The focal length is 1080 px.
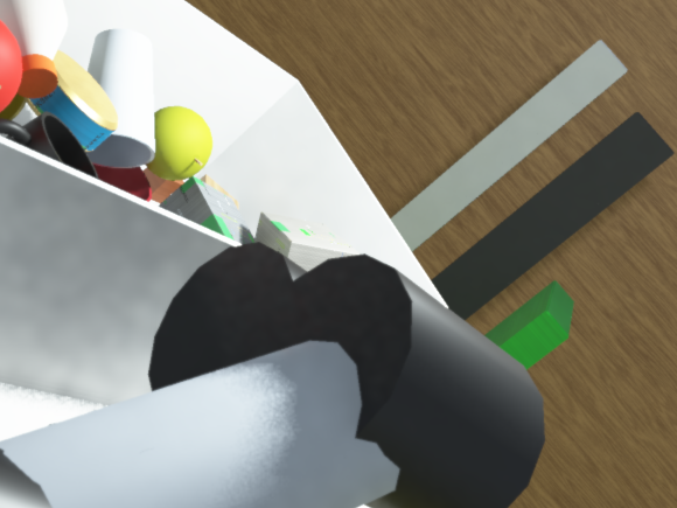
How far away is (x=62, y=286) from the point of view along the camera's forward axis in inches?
26.16

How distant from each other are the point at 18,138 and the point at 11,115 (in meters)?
0.201

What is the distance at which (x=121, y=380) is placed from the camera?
2.557 feet

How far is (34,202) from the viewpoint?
596mm

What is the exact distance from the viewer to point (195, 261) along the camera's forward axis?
710 millimetres

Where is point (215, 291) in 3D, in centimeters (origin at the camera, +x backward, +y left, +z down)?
(-60.1, 6.9, 2.1)

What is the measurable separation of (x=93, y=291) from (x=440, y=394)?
27.5 centimetres

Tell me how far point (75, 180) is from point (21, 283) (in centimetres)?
8.6

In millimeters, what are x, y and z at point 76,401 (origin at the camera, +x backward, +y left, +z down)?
(-768, 188, 106)

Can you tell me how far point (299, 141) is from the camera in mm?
1210

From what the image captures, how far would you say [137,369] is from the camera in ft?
2.552

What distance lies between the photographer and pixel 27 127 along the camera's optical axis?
28.69 inches

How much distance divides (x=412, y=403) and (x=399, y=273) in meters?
0.064

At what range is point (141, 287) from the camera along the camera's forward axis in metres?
0.704
